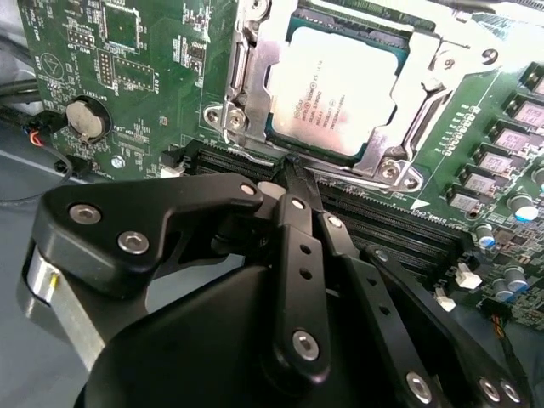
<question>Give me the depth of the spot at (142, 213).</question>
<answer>8.2 centimetres</answer>
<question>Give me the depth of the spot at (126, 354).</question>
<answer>5.5 centimetres</answer>
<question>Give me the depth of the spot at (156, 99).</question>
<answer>16.0 centimetres</answer>
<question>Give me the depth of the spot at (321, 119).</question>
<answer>13.6 centimetres</answer>
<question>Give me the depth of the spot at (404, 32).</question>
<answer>11.3 centimetres</answer>
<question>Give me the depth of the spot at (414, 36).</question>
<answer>11.2 centimetres</answer>
